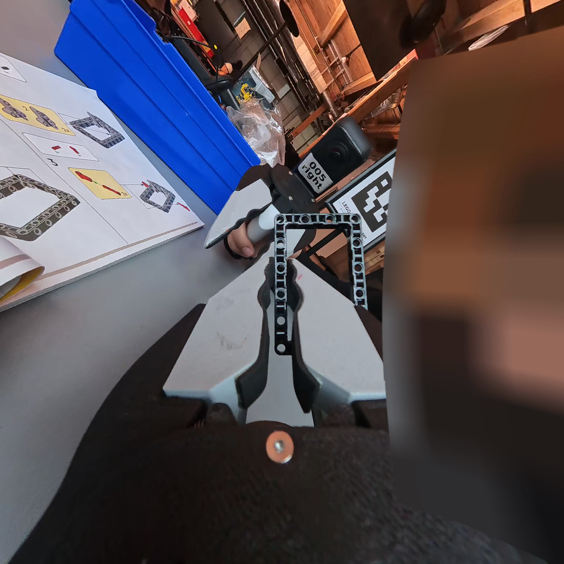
Work out which of point (360, 23) and point (347, 169) is closer to the camera.
point (347, 169)
Work out which of point (24, 345) and point (309, 362) is closer to the camera.
point (309, 362)
Work out which of point (260, 424) and point (202, 216) is closer to the camera.
point (260, 424)
Compute the depth of point (313, 209) in camera coordinates.
Point (313, 209) sits about 27.5 cm away.
Tell me the distance between point (309, 362) and point (360, 23).
Looks like 450.3 cm.
